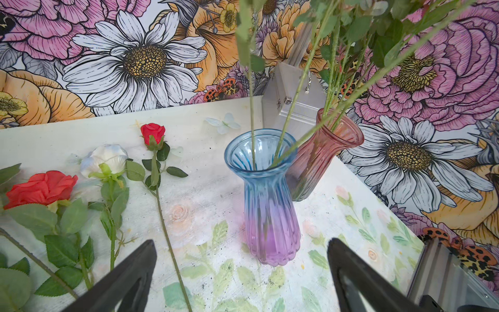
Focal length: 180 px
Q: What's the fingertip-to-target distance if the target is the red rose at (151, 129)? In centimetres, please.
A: 40.1 cm
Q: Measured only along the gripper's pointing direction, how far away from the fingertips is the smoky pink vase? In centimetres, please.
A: 24.3 cm
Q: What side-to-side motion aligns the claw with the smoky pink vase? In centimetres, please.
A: right by 15.8 cm
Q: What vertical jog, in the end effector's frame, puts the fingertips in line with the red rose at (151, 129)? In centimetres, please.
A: down by 5.6 cm
